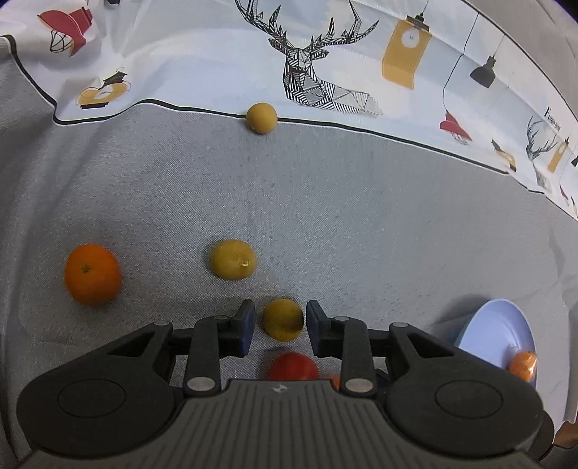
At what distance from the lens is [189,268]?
17.0cm

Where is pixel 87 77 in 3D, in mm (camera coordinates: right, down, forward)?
(-217, -183, 197)

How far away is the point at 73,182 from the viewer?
162 millimetres

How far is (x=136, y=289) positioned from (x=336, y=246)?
15.0 cm

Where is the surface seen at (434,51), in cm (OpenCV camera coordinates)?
(23.1, -29.0, 28.2)

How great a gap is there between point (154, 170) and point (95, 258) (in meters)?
0.087

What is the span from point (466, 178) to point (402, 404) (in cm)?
34.7

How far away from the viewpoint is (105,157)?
6.85 inches

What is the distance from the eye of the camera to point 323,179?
227 mm

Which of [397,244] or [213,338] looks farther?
[397,244]

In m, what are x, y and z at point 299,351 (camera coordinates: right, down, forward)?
(0.011, 0.074, 0.171)

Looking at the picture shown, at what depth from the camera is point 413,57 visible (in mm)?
296

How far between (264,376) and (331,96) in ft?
0.954

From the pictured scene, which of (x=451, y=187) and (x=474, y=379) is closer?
(x=474, y=379)

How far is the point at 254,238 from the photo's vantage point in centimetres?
19.1

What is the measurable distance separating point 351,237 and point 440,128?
25.9 cm

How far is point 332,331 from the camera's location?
104 mm

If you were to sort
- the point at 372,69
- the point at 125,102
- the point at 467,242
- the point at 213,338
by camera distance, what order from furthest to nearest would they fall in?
the point at 372,69 > the point at 467,242 > the point at 125,102 > the point at 213,338

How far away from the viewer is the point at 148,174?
0.184m

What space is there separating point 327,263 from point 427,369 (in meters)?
0.140

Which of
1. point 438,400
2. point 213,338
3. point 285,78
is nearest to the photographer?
point 438,400

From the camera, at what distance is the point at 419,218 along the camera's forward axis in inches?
9.52
